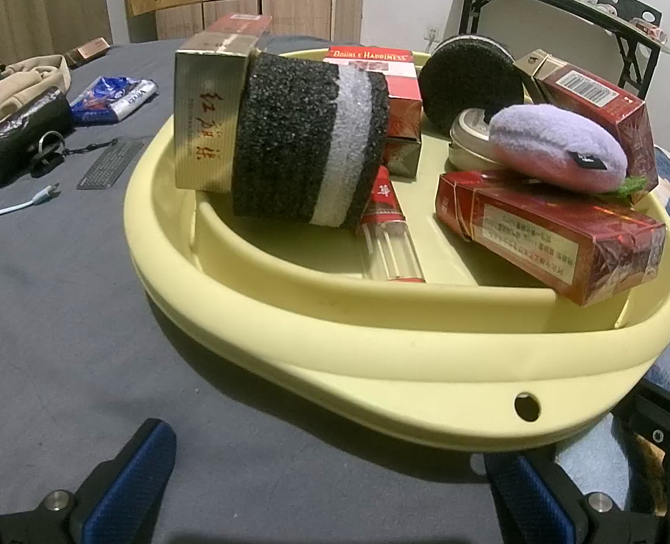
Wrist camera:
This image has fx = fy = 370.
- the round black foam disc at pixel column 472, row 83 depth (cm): 18.1
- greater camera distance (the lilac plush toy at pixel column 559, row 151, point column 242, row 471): lilac plush toy at pixel column 559, row 151
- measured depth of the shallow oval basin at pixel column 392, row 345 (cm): 7.7
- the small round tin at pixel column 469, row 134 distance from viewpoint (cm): 15.5
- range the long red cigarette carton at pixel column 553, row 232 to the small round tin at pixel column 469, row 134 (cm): 7.8
